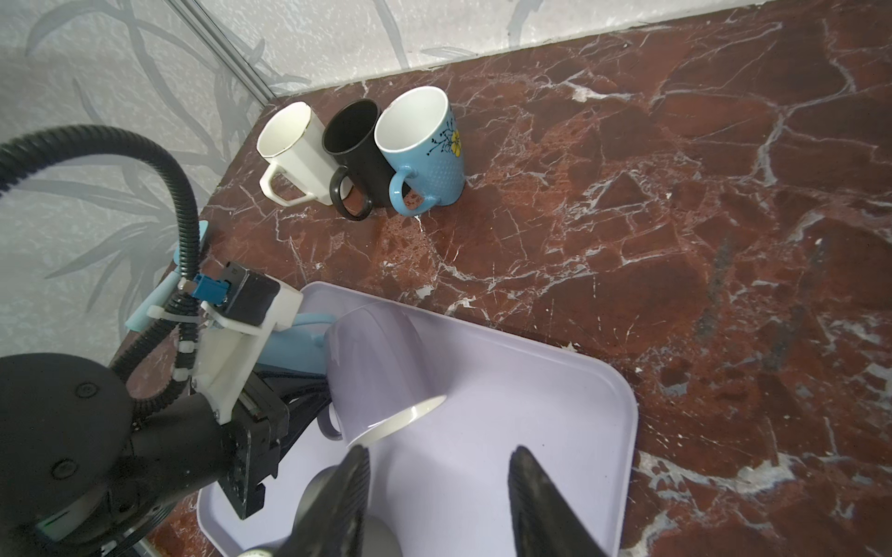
In the frame, are the gripper jaws left or right of the handle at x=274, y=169? Answer in JSON.
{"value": "right"}
Judging by the camera view, is the mug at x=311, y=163 farther away than 7 in from the gripper's fingertips, straight-line? Answer in JSON.
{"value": true}
Gripper needs clearance from the tray at x=534, y=395. Right or left? Answer in JSON.
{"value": "left"}
If the robot picked up the mug and set it down at the tray at x=534, y=395, would the object move farther from the camera or closer to the camera? Answer in JSON.
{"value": "closer"}
To reach the tray at x=534, y=395, which is stationary, would the handle move closer to the camera or farther from the camera? Answer in JSON.
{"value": "closer"}
The tray at x=534, y=395 stays where it is. Does the handle need to move up or down in the image to get there? Answer in JSON.
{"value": "down"}
